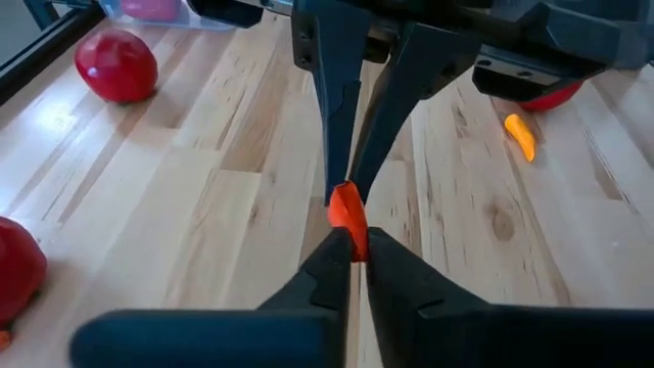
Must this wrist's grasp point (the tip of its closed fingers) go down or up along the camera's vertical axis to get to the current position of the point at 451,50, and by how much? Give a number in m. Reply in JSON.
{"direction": "up", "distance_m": 0.070}

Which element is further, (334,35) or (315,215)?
(315,215)

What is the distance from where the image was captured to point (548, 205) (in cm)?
27.2

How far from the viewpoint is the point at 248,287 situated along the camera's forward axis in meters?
0.220

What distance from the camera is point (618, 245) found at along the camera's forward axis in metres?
0.250

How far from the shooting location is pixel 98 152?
0.291 meters

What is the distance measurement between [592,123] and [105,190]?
468mm

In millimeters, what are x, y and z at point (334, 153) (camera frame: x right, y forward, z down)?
(2, 134, -13)

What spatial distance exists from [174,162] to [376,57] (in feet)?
0.673

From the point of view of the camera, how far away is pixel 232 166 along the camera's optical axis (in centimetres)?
28.7

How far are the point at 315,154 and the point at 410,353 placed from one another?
0.245 metres

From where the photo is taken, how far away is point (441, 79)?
0.470 ft

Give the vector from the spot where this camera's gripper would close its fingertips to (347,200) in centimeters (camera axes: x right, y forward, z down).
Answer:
(-0.3, 1.1, -1.4)

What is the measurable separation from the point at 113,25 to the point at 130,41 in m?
0.171

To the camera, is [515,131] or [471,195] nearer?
[471,195]

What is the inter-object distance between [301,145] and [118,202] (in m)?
0.157

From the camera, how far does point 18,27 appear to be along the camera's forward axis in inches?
16.72

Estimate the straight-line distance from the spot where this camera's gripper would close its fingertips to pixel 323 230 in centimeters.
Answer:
14.2

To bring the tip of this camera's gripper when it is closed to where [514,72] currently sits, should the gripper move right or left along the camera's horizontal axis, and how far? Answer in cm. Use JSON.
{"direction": "right", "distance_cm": 7.5}

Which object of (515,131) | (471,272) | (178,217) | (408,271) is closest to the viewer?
(408,271)

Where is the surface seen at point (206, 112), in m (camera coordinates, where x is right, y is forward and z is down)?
(-0.122, 0.330, -0.074)

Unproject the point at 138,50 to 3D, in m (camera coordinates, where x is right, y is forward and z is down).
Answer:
(-0.182, 0.313, -0.130)

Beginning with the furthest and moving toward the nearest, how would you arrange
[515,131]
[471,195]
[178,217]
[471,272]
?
[515,131] → [471,195] → [178,217] → [471,272]

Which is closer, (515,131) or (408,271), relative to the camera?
(408,271)

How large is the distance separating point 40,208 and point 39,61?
214 millimetres

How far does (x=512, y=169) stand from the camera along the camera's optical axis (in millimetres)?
297

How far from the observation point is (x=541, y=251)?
0.244m
